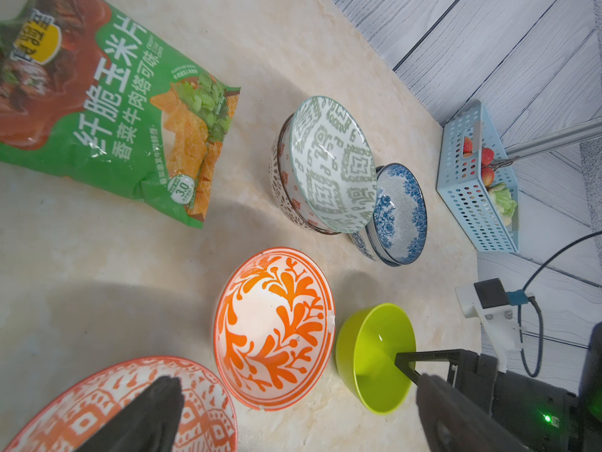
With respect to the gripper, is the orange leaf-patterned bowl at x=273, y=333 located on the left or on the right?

left

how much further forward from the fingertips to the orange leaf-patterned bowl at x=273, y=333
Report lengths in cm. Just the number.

11.1

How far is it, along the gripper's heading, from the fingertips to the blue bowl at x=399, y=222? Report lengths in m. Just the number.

0.259

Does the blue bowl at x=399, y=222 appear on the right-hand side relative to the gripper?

Yes

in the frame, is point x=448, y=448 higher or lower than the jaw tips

Lower

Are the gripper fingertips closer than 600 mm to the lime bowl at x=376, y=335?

Yes

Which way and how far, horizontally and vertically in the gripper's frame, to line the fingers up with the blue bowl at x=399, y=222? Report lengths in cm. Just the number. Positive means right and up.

(15.2, -5.4)

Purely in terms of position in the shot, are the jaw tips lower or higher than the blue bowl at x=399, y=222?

Lower

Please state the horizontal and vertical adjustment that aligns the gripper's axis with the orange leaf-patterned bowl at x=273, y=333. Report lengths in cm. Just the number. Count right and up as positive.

(-1.5, -9.6)

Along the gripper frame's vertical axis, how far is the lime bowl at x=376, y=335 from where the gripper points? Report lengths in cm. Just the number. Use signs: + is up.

-16.3

